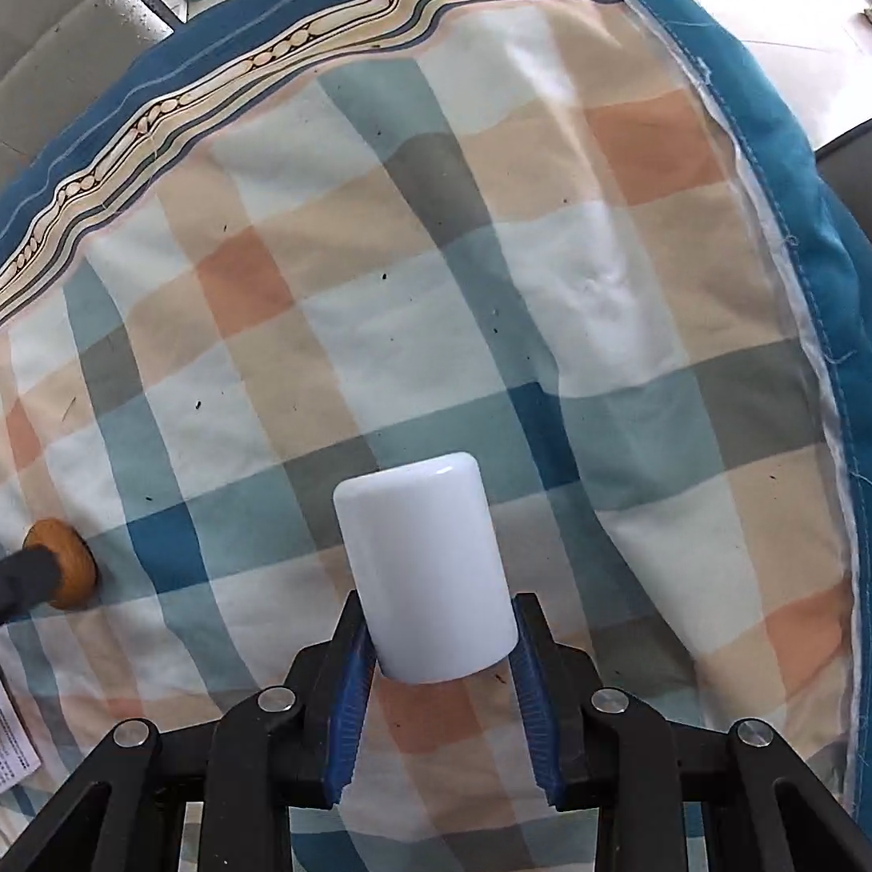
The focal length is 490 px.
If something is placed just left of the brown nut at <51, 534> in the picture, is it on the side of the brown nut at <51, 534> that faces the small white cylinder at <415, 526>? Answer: no
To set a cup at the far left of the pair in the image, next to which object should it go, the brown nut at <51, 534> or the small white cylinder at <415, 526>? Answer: the brown nut
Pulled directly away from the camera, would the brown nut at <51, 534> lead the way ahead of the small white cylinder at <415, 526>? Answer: yes
